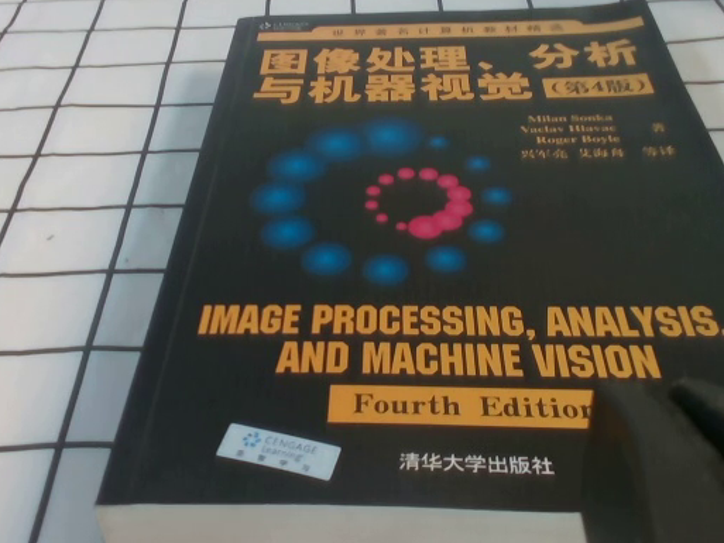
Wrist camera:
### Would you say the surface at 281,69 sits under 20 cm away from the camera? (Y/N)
N

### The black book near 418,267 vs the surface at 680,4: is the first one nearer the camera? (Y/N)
Y

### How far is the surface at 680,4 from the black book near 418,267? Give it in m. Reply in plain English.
Straight-line distance, the surface at 680,4 to the black book near 418,267: 0.280 m.

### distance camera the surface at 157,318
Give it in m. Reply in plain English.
The depth of the surface at 157,318 is 0.264 m.

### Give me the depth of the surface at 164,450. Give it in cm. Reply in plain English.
The z-distance from the camera to the surface at 164,450 is 22.8 cm.

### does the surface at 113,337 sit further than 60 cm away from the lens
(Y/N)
N

